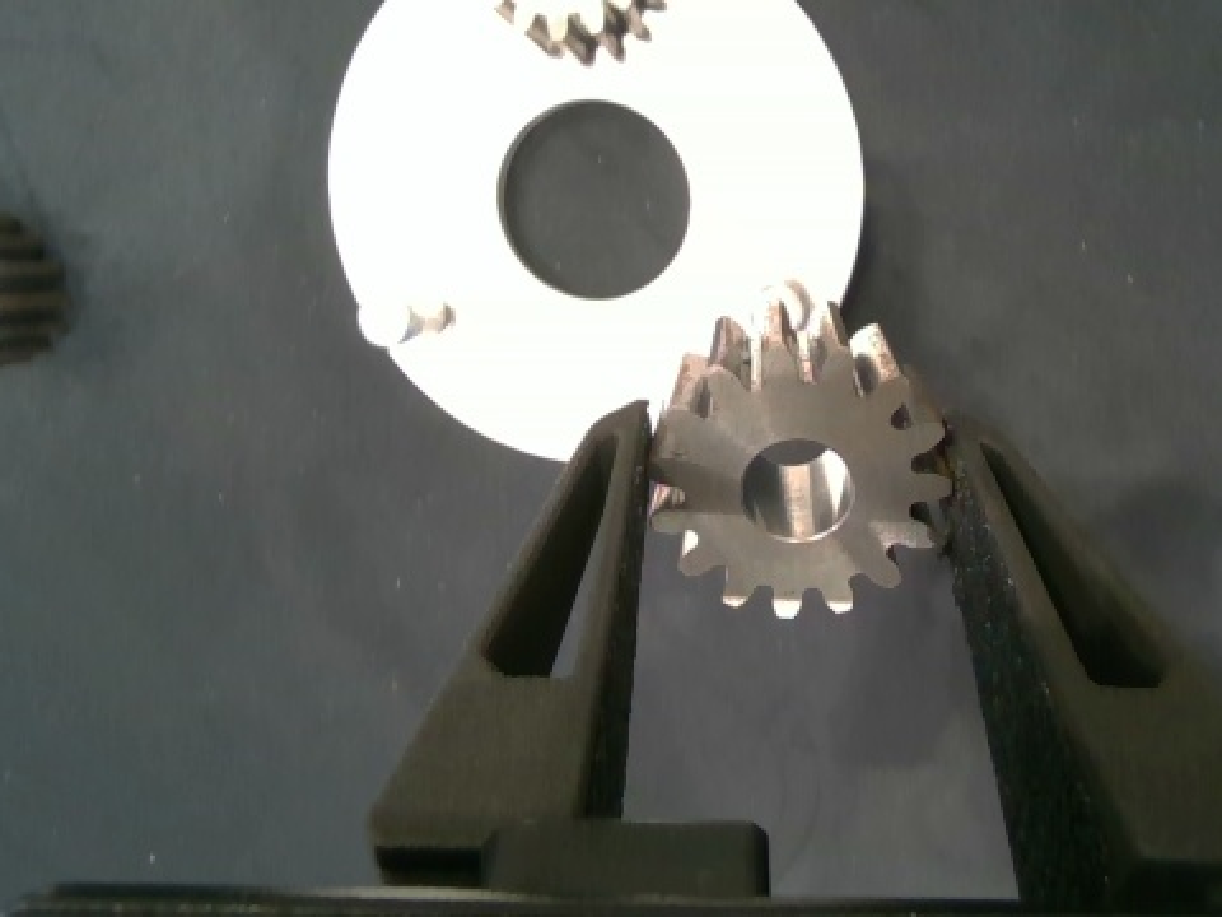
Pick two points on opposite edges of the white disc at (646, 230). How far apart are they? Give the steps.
Physical span ≈ 13.8 cm
Edges: (334, 230), (859, 230)
Span in pixels = 859 − 334 = 525 px
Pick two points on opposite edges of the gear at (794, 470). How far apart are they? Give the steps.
Physical span ≈ 3.9 cm
Edges: (712, 351), (868, 578)
Span in pixels = √((868 − 712)² + (578 − 351)²) = 275 px
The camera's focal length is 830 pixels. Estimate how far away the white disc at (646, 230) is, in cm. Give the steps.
Depth = focal length × physical span / span in pixels = 830 × 13.8 / 525 = 21.8 cm
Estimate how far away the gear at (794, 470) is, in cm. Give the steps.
Depth = focal length × physical span / span in pixels = 830 × 3.9 / 275 = 11.8 cm
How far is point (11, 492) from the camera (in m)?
0.243
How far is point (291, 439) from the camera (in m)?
0.237
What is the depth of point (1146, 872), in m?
0.063
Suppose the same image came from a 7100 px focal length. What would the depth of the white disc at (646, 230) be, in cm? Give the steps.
Depth = focal length × physical span / span in pixels = 7100 × 13.8 / 525 = 186.6 cm
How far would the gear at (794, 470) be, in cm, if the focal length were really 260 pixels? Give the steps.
Depth = focal length × physical span / span in pixels = 260 × 3.9 / 275 = 3.7 cm
